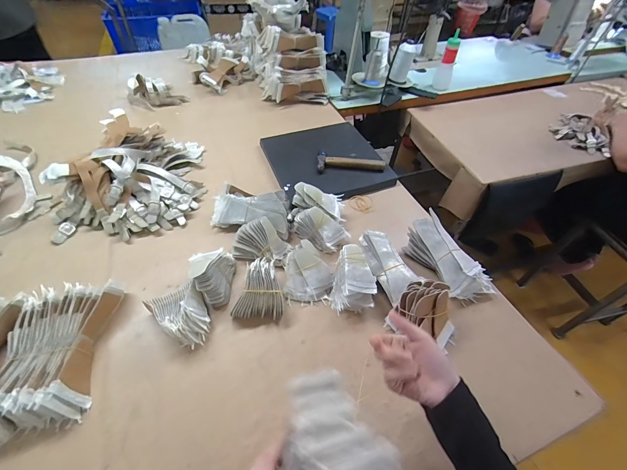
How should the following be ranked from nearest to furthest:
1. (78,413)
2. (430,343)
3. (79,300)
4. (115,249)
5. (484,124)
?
(430,343) → (78,413) → (79,300) → (115,249) → (484,124)

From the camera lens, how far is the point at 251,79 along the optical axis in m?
1.190

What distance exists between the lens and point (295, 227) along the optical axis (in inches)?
28.02

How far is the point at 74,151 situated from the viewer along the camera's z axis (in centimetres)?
87.0

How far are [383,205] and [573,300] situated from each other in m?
1.184

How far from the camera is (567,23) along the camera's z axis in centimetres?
153.8

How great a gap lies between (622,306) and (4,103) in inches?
92.20

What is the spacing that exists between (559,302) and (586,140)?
741mm

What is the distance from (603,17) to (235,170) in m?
1.828

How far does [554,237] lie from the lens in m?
1.267

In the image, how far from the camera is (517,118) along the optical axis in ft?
3.773

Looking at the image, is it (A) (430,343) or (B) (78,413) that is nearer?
(A) (430,343)

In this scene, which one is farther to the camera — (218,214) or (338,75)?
(338,75)

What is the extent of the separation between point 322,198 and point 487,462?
0.523 meters

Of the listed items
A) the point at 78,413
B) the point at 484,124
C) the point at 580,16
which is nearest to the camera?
the point at 78,413

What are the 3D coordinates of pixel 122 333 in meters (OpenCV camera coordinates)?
(-0.334, 0.173, 0.535)

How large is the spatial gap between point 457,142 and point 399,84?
326mm

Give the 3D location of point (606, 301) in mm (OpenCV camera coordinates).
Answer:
(1193, 273, 1248)

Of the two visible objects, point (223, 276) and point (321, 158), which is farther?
point (321, 158)

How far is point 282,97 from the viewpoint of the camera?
1067mm

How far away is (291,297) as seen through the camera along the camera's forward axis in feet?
1.952

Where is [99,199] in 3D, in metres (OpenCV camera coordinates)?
(-0.466, -0.077, 0.666)

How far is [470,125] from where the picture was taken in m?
1.181
